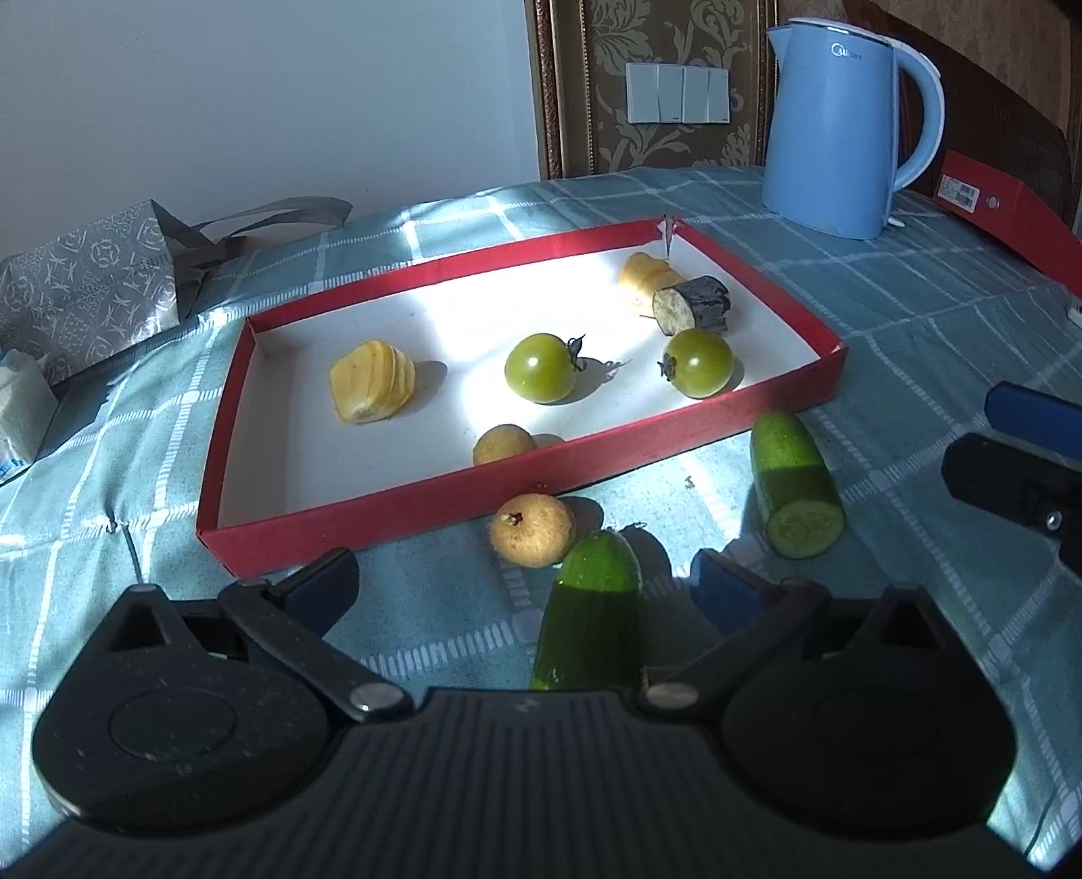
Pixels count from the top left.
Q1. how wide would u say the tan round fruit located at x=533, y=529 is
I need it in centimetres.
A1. Roughly 3.2 centimetres.

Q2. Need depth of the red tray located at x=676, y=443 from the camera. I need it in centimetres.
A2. Roughly 21.0 centimetres.

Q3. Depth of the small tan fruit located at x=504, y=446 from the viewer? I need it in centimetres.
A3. Roughly 19.8 centimetres.

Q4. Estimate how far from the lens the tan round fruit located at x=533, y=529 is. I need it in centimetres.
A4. Roughly 17.5 centimetres.

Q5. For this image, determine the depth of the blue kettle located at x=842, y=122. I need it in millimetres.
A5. Roughly 352 millimetres.

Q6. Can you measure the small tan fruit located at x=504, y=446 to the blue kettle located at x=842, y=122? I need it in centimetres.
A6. Roughly 47.0 centimetres.

